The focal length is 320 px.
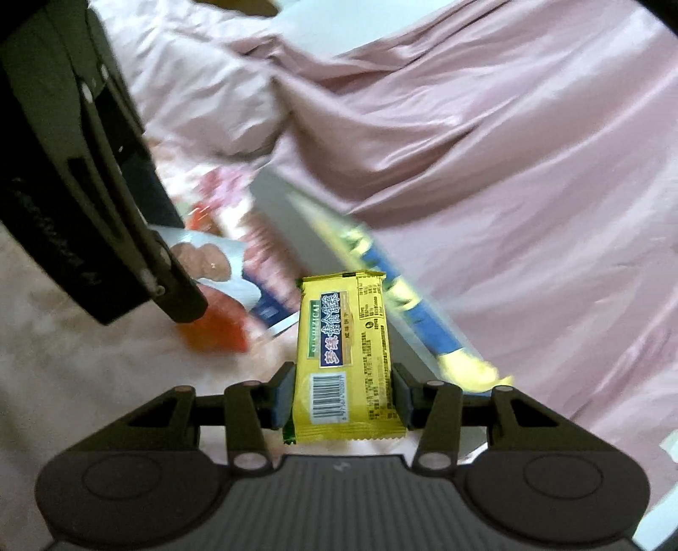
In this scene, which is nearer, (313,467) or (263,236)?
(313,467)

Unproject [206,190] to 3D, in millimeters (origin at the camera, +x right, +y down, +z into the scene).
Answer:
(-178, -135, 368)

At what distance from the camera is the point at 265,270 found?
332 millimetres

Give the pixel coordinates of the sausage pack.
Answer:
(212,263)

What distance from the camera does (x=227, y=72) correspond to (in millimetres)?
351

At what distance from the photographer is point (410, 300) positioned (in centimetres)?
47.0

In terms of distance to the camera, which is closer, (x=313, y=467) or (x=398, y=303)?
(x=313, y=467)

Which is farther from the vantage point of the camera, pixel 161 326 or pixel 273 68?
pixel 273 68

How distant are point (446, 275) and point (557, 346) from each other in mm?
253

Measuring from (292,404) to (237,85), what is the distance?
463 mm

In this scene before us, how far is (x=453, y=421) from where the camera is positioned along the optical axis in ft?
0.237

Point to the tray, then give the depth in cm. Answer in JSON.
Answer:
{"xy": [288, 229], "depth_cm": 28.9}

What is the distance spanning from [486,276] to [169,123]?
571 millimetres

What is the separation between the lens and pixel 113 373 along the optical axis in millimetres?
148

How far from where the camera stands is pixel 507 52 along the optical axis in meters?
0.470

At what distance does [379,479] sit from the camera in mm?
49

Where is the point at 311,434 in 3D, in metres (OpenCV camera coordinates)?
(-0.014, 0.060, 0.124)

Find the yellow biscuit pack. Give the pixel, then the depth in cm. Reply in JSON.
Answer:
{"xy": [345, 352], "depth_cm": 14.6}

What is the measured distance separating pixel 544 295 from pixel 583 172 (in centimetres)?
28.4

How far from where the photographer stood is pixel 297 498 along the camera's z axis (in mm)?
44
